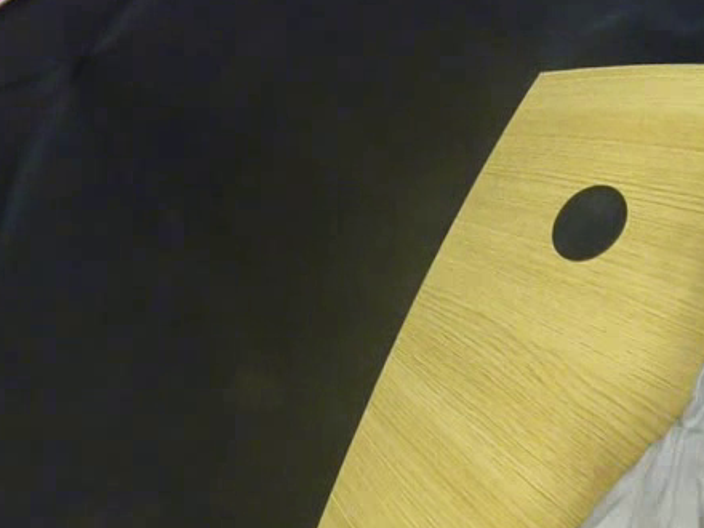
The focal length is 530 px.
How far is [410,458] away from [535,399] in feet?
0.40

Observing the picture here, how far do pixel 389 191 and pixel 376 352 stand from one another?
0.15m

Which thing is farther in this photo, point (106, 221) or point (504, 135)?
point (504, 135)

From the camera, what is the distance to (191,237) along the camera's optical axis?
0.33 meters

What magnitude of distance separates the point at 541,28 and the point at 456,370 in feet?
1.14

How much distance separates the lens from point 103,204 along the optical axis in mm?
301

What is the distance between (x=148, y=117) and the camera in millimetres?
298

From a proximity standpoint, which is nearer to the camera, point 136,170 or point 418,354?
point 136,170

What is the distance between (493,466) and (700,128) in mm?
268

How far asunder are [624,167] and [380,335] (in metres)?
0.24

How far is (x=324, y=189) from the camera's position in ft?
1.22

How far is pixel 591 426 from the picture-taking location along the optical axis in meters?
0.23

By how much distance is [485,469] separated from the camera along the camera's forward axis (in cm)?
27.5

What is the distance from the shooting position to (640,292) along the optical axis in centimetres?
23.6

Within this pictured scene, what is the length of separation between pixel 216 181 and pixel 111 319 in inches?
4.73

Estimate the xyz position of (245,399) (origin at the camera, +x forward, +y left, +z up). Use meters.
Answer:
(0.378, 0.086, -0.111)

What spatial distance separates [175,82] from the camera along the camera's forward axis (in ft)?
0.98

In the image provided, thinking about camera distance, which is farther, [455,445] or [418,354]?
[418,354]

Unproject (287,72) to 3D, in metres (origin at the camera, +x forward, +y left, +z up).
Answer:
(0.331, 0.053, 0.148)

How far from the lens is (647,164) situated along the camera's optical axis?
0.892 feet

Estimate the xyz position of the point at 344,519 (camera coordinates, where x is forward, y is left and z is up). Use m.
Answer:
(0.386, 0.019, -0.239)
